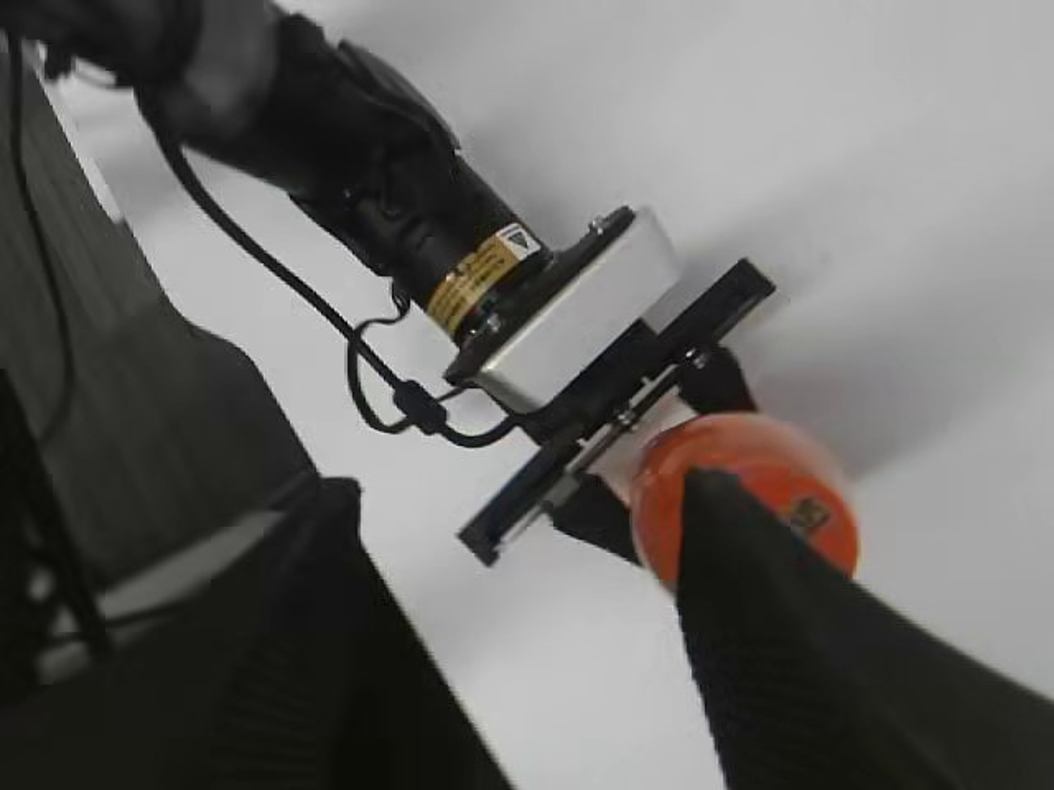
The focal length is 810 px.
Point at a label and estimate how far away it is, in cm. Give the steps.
Location: (511, 246)
Edge pixels: (433, 320), (526, 231)
Apparent size = sqrt((526 - 433)**2 + (320 - 231)**2) = 129 px
True size ~ 5.1 cm
Depth = focal length * true size / apparent size = 810 * 5.1 / 129 = 32.0 cm
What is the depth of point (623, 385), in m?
0.292
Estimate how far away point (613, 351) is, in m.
0.294
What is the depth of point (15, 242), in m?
1.417
